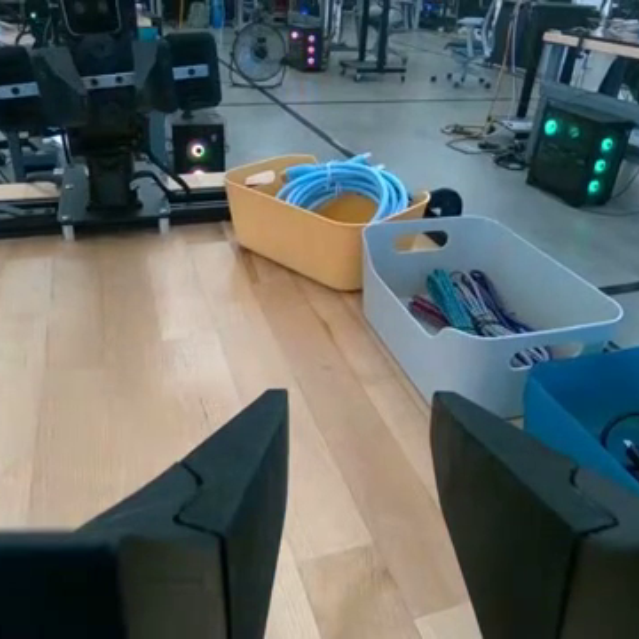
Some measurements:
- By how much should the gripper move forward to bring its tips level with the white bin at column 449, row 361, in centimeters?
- The white bin at column 449, row 361: 24.9 cm.
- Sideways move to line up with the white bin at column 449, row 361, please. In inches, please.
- Something like 3.2 in to the right.
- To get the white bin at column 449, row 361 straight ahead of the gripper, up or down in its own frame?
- Move the gripper down.
